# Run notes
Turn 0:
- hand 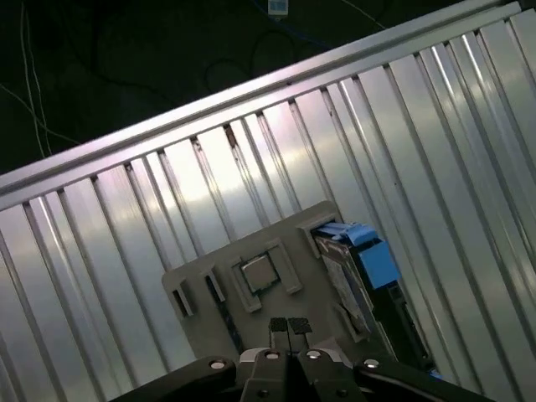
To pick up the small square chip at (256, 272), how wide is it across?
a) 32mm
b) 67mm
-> a
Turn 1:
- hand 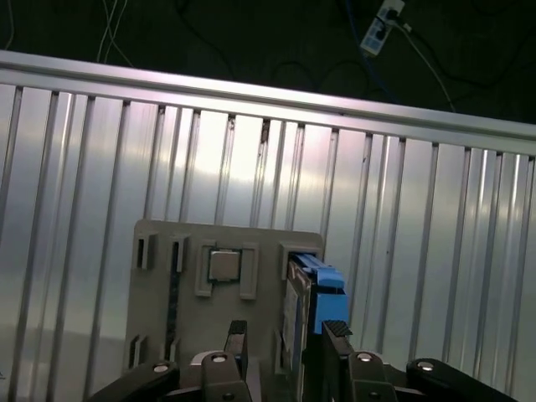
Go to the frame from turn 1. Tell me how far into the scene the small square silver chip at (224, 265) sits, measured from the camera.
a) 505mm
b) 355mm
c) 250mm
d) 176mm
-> b
